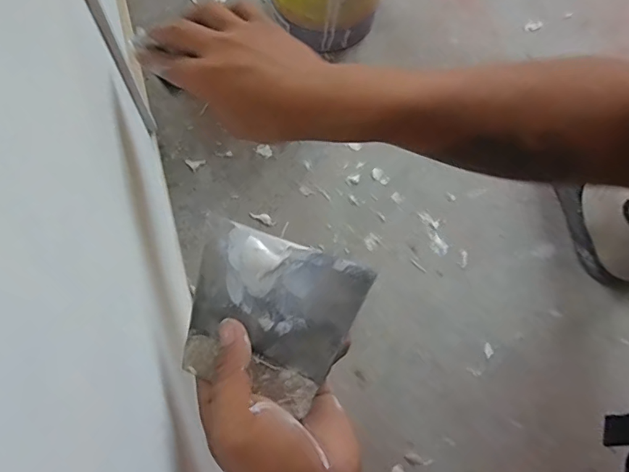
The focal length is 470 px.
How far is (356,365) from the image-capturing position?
571 millimetres

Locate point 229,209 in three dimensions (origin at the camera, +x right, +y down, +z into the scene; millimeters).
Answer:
(-113, -35, 611)

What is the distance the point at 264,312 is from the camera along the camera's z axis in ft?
0.96

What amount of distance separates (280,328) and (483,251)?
41.4cm

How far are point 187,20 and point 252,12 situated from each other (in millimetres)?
49

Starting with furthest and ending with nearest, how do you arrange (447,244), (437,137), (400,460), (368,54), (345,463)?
(368,54), (447,244), (400,460), (437,137), (345,463)

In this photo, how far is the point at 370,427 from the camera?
570 mm

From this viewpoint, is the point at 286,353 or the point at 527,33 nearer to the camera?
the point at 286,353

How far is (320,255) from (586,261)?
1.583ft

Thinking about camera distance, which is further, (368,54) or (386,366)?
(368,54)

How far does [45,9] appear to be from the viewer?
579 mm

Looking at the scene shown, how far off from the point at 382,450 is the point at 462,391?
11.2 cm

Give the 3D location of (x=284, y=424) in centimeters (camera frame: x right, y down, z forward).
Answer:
(-1.8, 10.2, 27.2)

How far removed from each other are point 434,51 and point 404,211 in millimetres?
273

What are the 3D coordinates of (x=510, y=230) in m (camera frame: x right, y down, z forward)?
(0.248, -0.010, 0.644)

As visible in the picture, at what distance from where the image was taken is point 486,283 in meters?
0.62

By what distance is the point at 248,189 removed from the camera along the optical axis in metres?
0.62

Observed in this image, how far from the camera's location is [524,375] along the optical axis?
60.0 centimetres

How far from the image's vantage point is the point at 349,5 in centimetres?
60.9

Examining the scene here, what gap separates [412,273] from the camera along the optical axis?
24.14 inches

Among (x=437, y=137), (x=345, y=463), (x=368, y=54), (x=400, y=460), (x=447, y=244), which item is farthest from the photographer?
(x=368, y=54)

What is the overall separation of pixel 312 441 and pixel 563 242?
497 millimetres
